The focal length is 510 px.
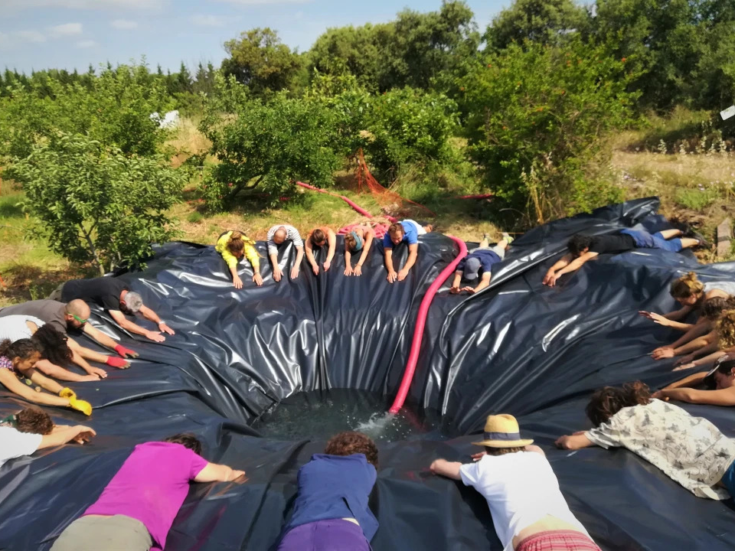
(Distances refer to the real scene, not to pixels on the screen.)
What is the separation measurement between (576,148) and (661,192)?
223 centimetres

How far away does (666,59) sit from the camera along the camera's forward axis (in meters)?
12.6

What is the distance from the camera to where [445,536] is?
269cm

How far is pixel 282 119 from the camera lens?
30.8 feet

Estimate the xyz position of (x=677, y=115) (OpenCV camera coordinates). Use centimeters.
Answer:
(700, -360, 1173)

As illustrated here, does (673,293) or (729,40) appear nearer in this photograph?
(673,293)

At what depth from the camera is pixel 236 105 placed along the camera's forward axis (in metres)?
9.97

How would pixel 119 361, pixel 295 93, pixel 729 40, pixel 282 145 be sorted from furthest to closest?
pixel 295 93, pixel 729 40, pixel 282 145, pixel 119 361

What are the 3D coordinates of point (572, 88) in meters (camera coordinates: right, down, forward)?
(2.89, -2.64, 7.31)

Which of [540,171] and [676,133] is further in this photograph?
[676,133]

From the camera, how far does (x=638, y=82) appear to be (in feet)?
43.9

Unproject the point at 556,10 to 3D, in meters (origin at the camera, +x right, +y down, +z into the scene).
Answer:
(6.80, -9.57, 18.69)

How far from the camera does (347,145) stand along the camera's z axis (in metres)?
11.3

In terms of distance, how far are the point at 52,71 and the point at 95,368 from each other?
1475 inches

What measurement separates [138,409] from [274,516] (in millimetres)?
1863

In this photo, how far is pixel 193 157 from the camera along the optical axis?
34.8ft

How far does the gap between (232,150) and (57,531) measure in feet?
25.6

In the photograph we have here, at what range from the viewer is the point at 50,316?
4690 millimetres

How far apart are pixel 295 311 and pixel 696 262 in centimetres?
466

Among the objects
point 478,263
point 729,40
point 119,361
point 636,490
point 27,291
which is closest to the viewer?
point 636,490

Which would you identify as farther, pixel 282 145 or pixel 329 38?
pixel 329 38

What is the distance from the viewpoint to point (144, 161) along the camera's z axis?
6.16 metres

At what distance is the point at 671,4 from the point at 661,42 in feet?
2.85
